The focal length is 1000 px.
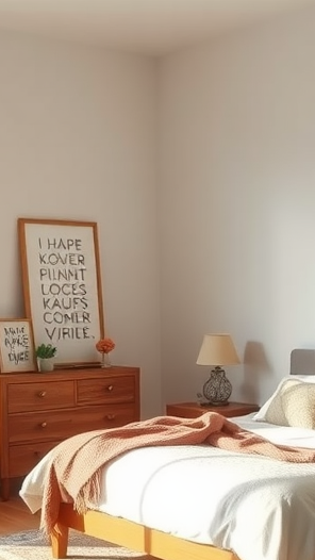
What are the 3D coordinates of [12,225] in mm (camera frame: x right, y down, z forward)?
(-906, -340, 6337)

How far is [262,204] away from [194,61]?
1.19 meters

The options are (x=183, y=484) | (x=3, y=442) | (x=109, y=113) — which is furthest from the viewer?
(x=109, y=113)

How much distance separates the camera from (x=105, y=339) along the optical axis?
21.5ft

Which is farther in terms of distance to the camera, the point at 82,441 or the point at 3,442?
the point at 3,442

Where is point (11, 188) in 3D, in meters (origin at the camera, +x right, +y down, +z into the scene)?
(-0.91, -0.56, 6.33)

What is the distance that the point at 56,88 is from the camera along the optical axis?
656cm

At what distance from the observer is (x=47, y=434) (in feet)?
19.4

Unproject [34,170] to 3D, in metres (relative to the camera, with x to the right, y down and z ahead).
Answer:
(-0.78, -0.69, 6.44)

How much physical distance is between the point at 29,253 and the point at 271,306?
156 cm

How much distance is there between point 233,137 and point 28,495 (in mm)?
2829

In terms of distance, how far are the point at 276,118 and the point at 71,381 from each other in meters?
2.01

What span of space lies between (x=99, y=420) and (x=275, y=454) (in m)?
2.27

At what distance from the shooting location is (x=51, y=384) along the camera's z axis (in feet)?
19.5

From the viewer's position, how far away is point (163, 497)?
3.86 m

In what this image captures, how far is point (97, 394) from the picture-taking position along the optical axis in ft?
20.2

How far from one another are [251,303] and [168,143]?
138 cm

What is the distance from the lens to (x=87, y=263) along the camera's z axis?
665cm

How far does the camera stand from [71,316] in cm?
651

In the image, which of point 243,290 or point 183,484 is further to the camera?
point 243,290

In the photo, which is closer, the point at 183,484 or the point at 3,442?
the point at 183,484

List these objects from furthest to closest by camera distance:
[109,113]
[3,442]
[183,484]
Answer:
[109,113] → [3,442] → [183,484]

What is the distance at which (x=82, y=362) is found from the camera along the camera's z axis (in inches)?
256
